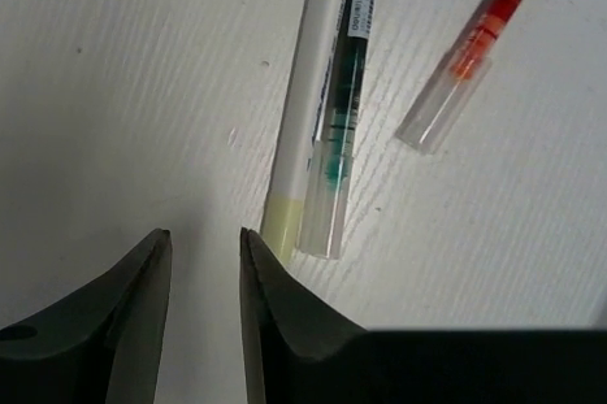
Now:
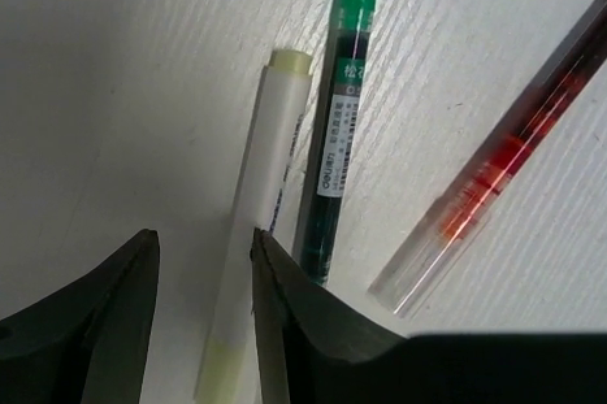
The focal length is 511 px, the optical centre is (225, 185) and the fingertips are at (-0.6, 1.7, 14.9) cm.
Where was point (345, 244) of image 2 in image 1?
[372, 90]
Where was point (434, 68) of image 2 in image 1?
out of view
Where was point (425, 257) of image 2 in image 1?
[441, 96]
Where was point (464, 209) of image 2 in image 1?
[470, 51]
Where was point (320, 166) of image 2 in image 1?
[350, 12]
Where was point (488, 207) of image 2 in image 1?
[489, 49]
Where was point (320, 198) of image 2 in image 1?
[350, 38]
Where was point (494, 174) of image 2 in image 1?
[491, 22]
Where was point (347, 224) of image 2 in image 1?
[374, 72]
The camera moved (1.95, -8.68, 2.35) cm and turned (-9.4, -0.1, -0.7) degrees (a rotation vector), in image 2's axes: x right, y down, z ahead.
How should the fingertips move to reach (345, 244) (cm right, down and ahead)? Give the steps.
Match in image 1: (372, 90)
Lens distortion: small
Without the rotation = (372, 90) rotated by (9.4, 0.1, 0.7) degrees = (381, 2)
Shift in y = 2 − 244 = -242 px
Pixels from centre = 2 − 185 = -183 px
Depth = (focal length × move down − pixels from centre × move ahead) ÷ shift = (511 × (-8.68) − (-183) × 2.35) ÷ (-242) = (-4435.48 − (-430.05)) ÷ (-242) = -4005.43 ÷ (-242) = 16.6 cm
Right of the camera = (x − centre x) × depth ÷ focal length = (345 − 225) × 16.6 ÷ 511 = 3.9 cm
Down from the camera = (y − centre y) × depth ÷ focal length = (244 − 185) × 16.6 ÷ 511 = 1.9 cm
Offset = (right, down, depth) − fingertips = (3.9, 1.9, 16.6) − (-0.6, 1.7, 14.9) = (4.5, 0.2, 1.7) cm
Is that point where the fingertips would close? maybe
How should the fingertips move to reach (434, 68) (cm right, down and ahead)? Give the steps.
Match in image 1: out of view, so can't triangulate
Estimated depth ≈ 15.1 cm
Right of the camera = (x − centre x) × depth ÷ focal length = (434 − 225) × 15.1 ÷ 511 = 6.2 cm
Down from the camera = (y − centre y) × depth ÷ focal length = (68 − 185) × 15.1 ÷ 511 = -3.5 cm
Offset = (right, down, depth) − fingertips = (6.2, -3.5, 15.1) − (-0.6, 1.7, 14.9) = (6.8, -5.2, 0.2) cm
Is that point where the fingertips would close? no
